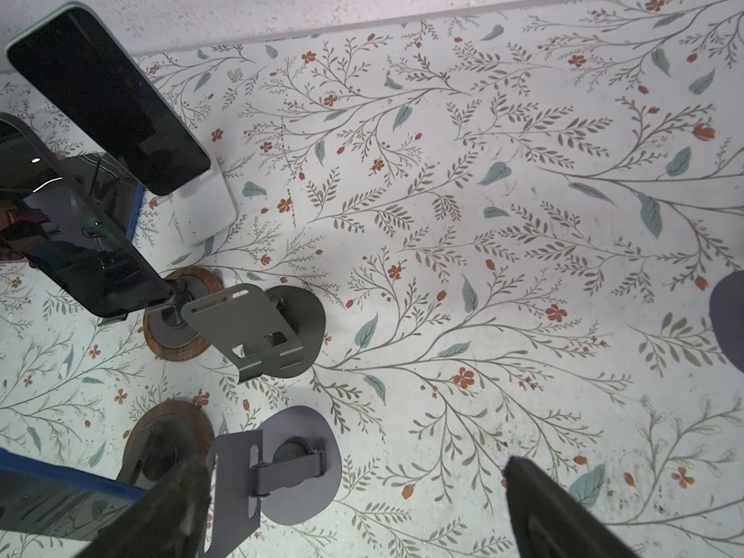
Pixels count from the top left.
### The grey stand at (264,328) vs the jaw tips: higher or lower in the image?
higher

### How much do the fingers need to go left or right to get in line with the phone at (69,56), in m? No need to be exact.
left 0.21 m

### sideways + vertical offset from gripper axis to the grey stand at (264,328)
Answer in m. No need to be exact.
left 0.07 m, down 0.05 m

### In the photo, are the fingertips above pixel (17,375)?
no

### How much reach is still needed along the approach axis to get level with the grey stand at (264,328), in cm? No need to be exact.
14 cm

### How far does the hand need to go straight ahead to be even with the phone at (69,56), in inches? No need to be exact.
9 in

